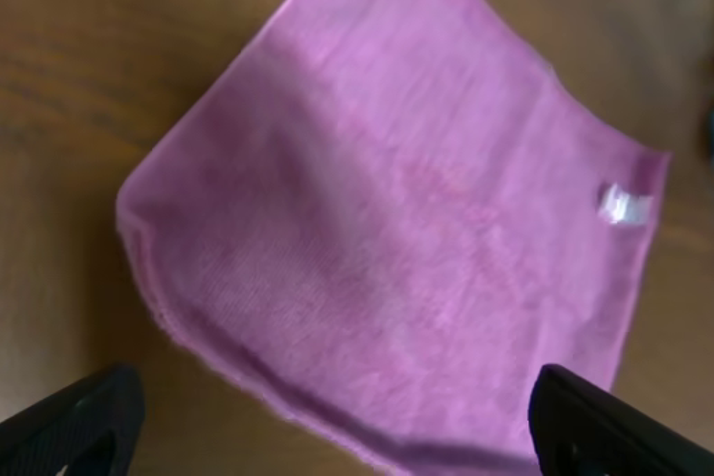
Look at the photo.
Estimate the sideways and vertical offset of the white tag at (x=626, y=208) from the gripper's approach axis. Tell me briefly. It's 23.9 centimetres right and 7.4 centimetres down.
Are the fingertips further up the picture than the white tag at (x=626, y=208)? No.
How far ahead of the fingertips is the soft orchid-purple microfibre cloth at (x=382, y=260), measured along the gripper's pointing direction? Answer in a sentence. For the fingertips to be even with the soft orchid-purple microfibre cloth at (x=382, y=260), the arm must advance 14.1 centimetres.
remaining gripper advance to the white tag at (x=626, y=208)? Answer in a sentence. The remaining forward travel before the fingers are even with the white tag at (x=626, y=208) is 26.4 centimetres.
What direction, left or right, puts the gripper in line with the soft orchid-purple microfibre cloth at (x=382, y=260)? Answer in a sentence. Horizontally, the soft orchid-purple microfibre cloth at (x=382, y=260) is offset from the gripper to the right.
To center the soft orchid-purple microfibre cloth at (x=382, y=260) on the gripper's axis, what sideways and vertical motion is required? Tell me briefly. You'd move 2.7 centimetres right and 5.2 centimetres down.
